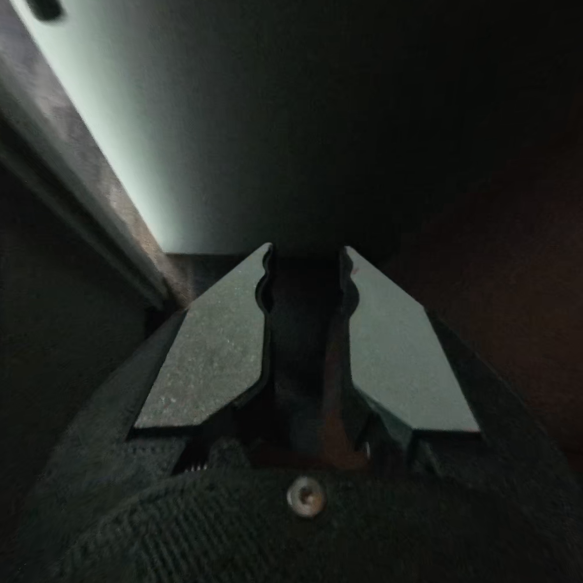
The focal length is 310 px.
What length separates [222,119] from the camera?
1.545 ft

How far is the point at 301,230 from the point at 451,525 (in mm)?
742

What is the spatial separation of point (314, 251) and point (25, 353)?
0.629 m

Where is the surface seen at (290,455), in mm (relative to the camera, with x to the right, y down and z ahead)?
(1, 140, 278)

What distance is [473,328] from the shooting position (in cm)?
18.3

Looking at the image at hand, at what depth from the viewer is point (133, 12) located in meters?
0.347

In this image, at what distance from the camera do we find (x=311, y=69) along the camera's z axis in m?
0.394

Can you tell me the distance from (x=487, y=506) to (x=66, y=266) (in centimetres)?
56.1

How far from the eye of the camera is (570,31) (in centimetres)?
32.4

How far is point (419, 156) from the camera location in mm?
520

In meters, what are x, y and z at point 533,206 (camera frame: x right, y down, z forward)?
(0.140, -0.049, 0.170)

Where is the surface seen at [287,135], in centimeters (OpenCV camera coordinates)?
(-0.4, -25.2, 49.3)

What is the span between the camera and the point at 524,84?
389mm

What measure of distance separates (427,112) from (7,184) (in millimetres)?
538

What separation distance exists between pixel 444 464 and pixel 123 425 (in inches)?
2.49

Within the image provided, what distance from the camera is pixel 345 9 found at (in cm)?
33.0

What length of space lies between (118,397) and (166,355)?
0.045 ft

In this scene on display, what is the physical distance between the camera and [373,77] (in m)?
0.398
